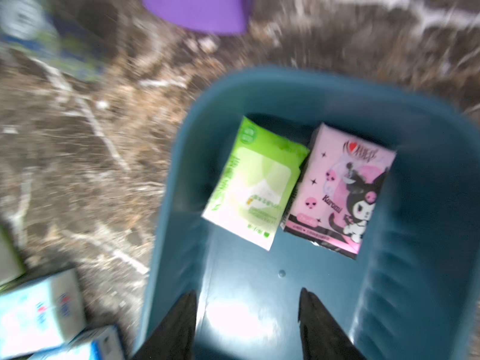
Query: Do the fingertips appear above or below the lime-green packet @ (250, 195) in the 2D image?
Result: below
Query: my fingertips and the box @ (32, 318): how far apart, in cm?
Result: 20.1 centimeters
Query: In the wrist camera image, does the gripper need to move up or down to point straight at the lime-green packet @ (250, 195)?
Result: up
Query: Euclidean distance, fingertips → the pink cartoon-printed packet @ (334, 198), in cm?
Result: 8.0 centimeters
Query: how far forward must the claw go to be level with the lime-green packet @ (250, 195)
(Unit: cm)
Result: 5.7 centimeters
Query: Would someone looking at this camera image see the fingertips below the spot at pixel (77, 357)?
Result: no
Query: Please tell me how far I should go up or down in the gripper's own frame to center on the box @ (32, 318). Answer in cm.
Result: 8.2 centimeters down
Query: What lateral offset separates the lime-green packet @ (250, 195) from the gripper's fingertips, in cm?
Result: 0.3 centimeters right
